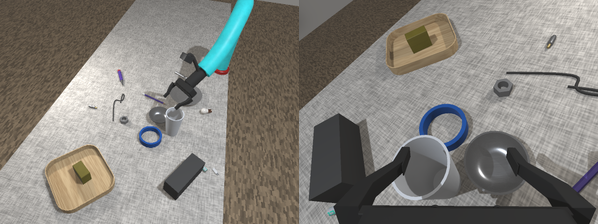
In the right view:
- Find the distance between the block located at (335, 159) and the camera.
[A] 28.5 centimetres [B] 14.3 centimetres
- A
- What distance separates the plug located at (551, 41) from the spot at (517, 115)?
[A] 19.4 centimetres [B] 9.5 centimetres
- A
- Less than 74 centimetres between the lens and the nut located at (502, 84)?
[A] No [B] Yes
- B
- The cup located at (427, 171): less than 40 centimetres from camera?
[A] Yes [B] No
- A
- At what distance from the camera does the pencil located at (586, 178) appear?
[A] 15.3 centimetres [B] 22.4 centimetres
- B
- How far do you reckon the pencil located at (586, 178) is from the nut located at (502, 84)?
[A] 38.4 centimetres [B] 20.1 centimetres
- B
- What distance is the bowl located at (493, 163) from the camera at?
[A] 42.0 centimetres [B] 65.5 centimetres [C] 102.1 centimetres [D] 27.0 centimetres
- D
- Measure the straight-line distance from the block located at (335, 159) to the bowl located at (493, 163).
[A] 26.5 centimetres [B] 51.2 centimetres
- A
